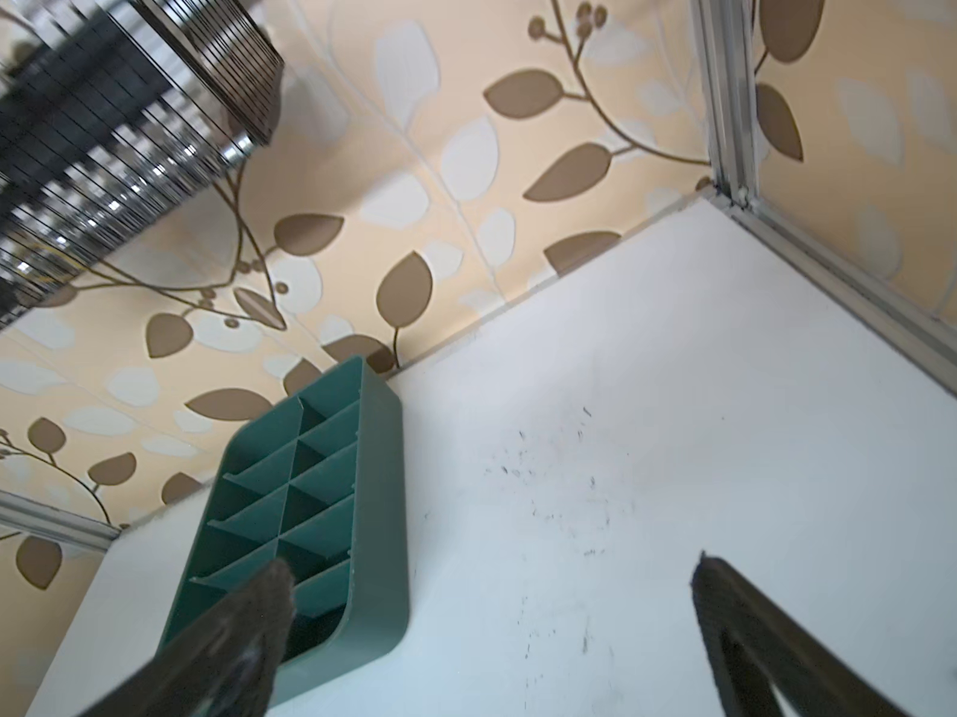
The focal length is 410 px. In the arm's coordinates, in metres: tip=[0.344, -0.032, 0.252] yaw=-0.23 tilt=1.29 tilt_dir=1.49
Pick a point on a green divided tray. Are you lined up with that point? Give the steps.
Green divided tray: pixel (305, 503)
Going straight down, the gripper lands at: (680, 704)
Offset right in the picture ≈ -0.342 m
Offset up in the picture ≈ 0.181 m
Picture right, in the arm's axes = (cos(yaw), sin(yaw)) = (cos(-0.23), sin(-0.23)) = (0.974, -0.228)
Picture up, in the arm's axes = (-sin(yaw), cos(yaw)) = (0.228, 0.974)
Move = offset right × picture right + offset up × picture up = -0.342 × (0.974, -0.228) + 0.181 × (0.228, 0.974) = (-0.292, 0.254) m
Goal = tip + move = (0.344, -0.032) + (-0.292, 0.254) = (0.052, 0.222) m
Length of the move = √((-0.292)² + 0.254²) = 0.387 m
Lined up (within 0.02 m)? 0.387 ≥ 0.02, so no
